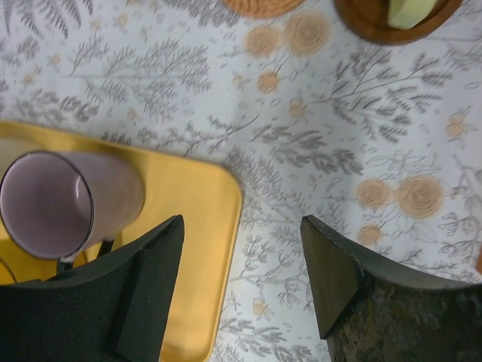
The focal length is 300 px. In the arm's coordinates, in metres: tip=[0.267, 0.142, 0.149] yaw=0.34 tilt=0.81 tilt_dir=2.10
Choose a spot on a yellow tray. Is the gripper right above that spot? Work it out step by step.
Yellow tray: pixel (199, 191)
Spot straight below the gripper: (271, 191)
Offset right in the picture ≈ -0.073 m
Offset up in the picture ≈ -0.002 m
Picture right, in the arm's axes = (cos(yaw), sin(yaw)) = (cos(0.34), sin(0.34)) = (0.943, 0.333)
Picture up, in the arm's axes = (-sin(yaw), cos(yaw)) = (-0.333, 0.943)
Move = offset right × picture right + offset up × picture up = -0.073 × (0.943, 0.333) + (-0.002) × (-0.333, 0.943) = (-0.068, -0.026) m
New position = tip + move = (0.267, 0.142) + (-0.068, -0.026) = (0.199, 0.116) m
Length of the move = √((-0.068)² + (-0.026)²) = 0.073 m
Lined up (within 0.02 m)? 0.073 ≥ 0.02, so no
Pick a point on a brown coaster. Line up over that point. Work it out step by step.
Brown coaster: pixel (365, 18)
Spot straight below the gripper: (271, 191)
Offset right in the picture ≈ 0.081 m
Offset up in the picture ≈ 0.152 m
Picture right, in the arm's axes = (cos(yaw), sin(yaw)) = (cos(0.34), sin(0.34)) = (0.943, 0.333)
Picture up, in the arm's axes = (-sin(yaw), cos(yaw)) = (-0.333, 0.943)
Move = offset right × picture right + offset up × picture up = 0.081 × (0.943, 0.333) + 0.152 × (-0.333, 0.943) = (0.026, 0.170) m
New position = tip + move = (0.267, 0.142) + (0.026, 0.170) = (0.293, 0.312) m
Length of the move = √(0.026² + 0.170²) = 0.172 m
Lined up already (within 0.02 m)? 0.172 ≥ 0.02, so no
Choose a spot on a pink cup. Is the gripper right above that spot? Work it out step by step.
Pink cup: pixel (65, 201)
Spot straight below the gripper: (271, 191)
Offset right in the picture ≈ -0.208 m
Offset up in the picture ≈ -0.011 m
Picture right, in the arm's axes = (cos(yaw), sin(yaw)) = (cos(0.34), sin(0.34)) = (0.943, 0.333)
Picture up, in the arm's axes = (-sin(yaw), cos(yaw)) = (-0.333, 0.943)
Move = offset right × picture right + offset up × picture up = -0.208 × (0.943, 0.333) + (-0.011) × (-0.333, 0.943) = (-0.192, -0.080) m
New position = tip + move = (0.267, 0.142) + (-0.192, -0.080) = (0.075, 0.062) m
Length of the move = √((-0.192)² + (-0.080)²) = 0.208 m
Lined up (within 0.02 m)? 0.208 ≥ 0.02, so no
